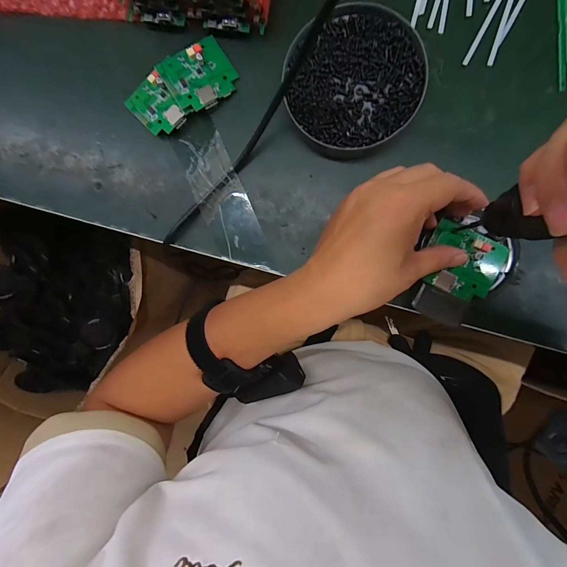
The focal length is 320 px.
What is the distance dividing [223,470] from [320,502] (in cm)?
6.7

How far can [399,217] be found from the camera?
0.201 m

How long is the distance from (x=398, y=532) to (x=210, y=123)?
1.110 feet

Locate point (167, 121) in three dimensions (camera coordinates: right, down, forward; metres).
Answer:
(-0.105, -0.145, 0.286)

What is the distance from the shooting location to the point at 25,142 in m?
0.312

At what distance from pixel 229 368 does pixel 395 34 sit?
30.1 centimetres

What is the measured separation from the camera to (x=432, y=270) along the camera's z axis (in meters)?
0.239

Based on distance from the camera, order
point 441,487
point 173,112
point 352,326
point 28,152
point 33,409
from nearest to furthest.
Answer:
point 441,487 < point 173,112 < point 28,152 < point 352,326 < point 33,409

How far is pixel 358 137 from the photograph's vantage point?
0.262m

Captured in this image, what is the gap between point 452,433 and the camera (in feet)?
0.868

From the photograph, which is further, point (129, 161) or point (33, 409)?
point (33, 409)

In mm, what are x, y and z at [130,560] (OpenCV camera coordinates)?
(-80, 145, 166)

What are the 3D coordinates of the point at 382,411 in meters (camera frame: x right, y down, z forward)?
(0.088, 0.114, 0.284)

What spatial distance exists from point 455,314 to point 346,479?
150 mm

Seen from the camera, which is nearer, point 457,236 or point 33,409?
point 457,236

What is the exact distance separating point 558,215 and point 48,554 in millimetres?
306

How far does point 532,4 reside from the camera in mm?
258

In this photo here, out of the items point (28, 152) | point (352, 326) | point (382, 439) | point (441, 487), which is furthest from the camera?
point (352, 326)

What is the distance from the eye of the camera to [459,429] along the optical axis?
0.274 m

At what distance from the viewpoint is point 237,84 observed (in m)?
0.286

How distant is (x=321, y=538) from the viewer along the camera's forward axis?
0.584 ft

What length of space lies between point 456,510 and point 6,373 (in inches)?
37.64
